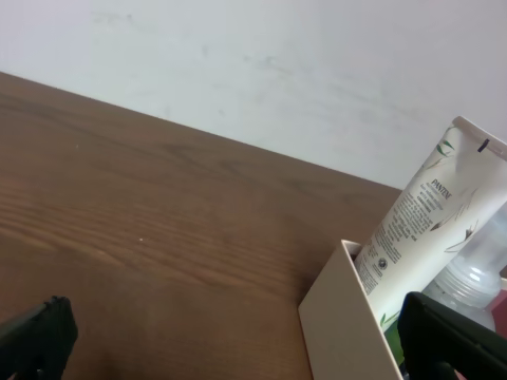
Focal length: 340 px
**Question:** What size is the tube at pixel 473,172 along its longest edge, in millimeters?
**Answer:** 127 millimeters.

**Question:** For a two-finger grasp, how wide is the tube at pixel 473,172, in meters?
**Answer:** 0.053 meters.

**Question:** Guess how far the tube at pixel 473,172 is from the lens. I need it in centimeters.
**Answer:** 20.5 centimeters.

